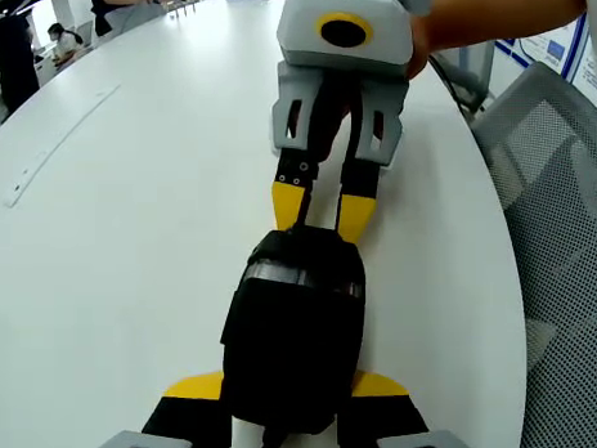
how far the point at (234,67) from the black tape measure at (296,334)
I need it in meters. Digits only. 0.445
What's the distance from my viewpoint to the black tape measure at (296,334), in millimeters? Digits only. 75
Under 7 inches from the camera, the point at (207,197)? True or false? false
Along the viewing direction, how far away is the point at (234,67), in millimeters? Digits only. 392
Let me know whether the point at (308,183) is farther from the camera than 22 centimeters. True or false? false
